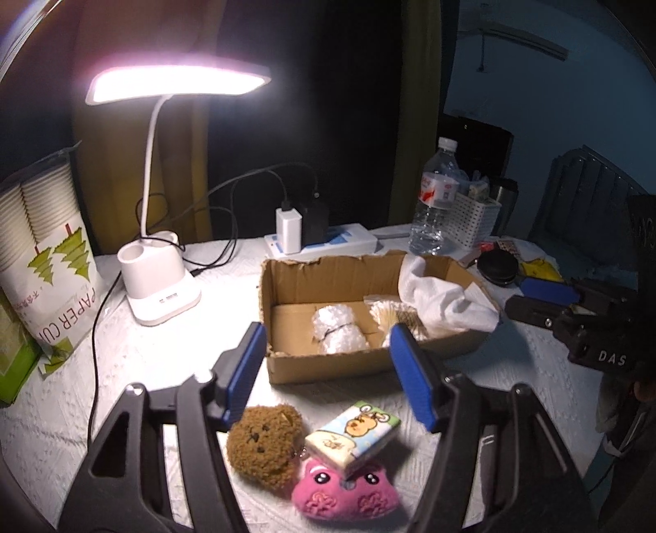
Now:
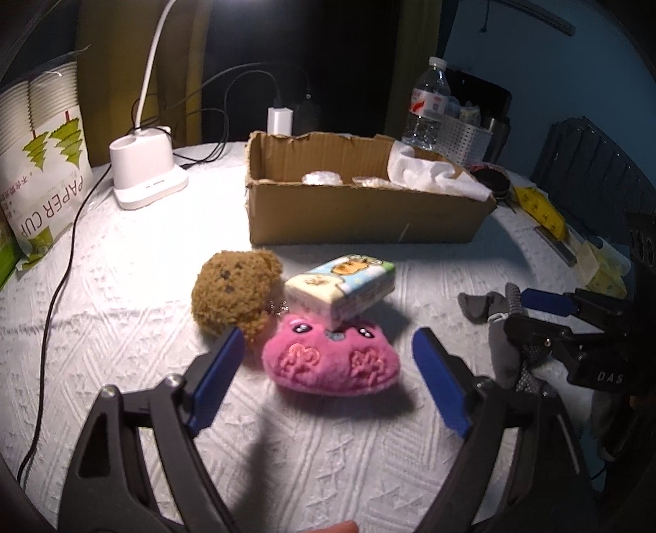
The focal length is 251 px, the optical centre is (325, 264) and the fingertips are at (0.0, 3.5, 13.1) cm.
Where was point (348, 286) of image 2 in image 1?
[359, 450]
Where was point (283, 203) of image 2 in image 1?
[299, 365]
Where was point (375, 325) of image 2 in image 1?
[380, 466]
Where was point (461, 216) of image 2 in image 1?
[468, 340]
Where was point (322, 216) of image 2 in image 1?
[336, 368]
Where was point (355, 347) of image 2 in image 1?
[363, 495]
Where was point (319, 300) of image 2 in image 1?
[335, 462]
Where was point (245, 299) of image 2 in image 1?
[274, 459]
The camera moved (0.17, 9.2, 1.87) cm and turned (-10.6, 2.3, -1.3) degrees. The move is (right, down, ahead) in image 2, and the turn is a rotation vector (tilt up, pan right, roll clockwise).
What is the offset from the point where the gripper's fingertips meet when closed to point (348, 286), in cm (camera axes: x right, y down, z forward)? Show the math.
Match in image 1: (359, 450)
Lens distortion: too large to triangulate
Depth ≈ 14.5 cm
Right of the camera = (x - centre x) × depth / focal length = (348 - 325) × 14.5 / 251 = 1.3 cm
Down from the camera = (y - centre y) × depth / focal length = (286 - 264) × 14.5 / 251 = 1.3 cm
Offset = (right, down, depth) - fingertips = (1.3, 1.3, 14.5) - (0.0, 3.5, 13.1) = (1.3, -2.2, 1.4) cm
Is that point where the fingertips would close? no
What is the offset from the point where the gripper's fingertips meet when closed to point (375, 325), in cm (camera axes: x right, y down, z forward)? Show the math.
Match in image 1: (380, 466)
Lens distortion: too large to triangulate
Depth ≈ 15.8 cm
Right of the camera ≈ 3.3 cm
Down from the camera ≈ 4.0 cm
Offset = (right, down, depth) - fingertips = (3.3, 4.0, 15.8) - (0.0, 3.5, 13.1) = (3.3, 0.5, 2.7) cm
Is that point where the fingertips would close? no
